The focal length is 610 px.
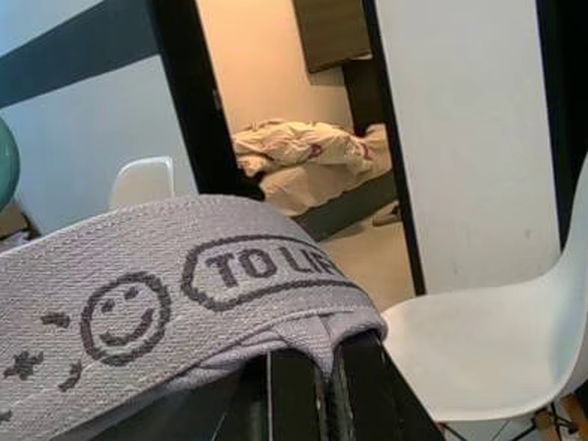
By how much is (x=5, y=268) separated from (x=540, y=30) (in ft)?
3.304

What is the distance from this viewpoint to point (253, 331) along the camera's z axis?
0.085 metres

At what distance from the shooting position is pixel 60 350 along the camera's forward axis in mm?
94

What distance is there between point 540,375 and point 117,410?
86.7 cm

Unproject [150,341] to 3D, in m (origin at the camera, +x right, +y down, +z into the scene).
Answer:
(-0.023, 0.019, 0.095)

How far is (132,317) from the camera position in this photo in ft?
0.314

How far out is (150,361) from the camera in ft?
0.310

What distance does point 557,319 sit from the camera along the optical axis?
2.998ft

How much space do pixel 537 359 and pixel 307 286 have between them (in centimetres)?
88.5

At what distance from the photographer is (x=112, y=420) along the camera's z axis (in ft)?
0.324

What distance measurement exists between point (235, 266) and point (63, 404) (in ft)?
0.113

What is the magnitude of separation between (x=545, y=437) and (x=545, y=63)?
21.92 inches

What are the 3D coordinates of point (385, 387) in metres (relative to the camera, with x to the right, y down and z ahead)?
(0.012, 0.022, 0.080)

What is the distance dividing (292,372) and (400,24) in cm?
106.5

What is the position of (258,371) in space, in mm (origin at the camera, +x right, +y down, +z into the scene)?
(-5, 21, 83)

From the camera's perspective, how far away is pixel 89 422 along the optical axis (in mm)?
93

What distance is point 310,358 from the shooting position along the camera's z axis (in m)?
0.083

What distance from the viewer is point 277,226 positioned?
107mm
